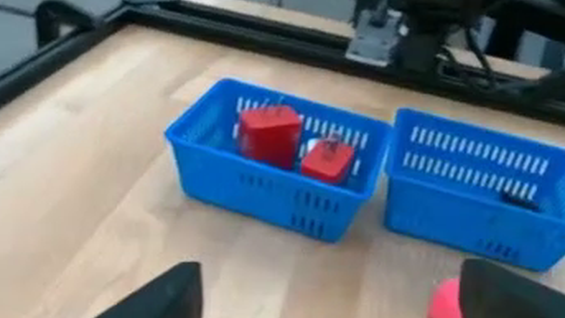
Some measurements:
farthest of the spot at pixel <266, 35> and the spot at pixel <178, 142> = the spot at pixel <266, 35>
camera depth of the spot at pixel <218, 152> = 14.5 inches
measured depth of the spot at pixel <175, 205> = 15.9 inches
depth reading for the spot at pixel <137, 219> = 15.2 inches
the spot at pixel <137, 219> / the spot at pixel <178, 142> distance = 2.6 inches
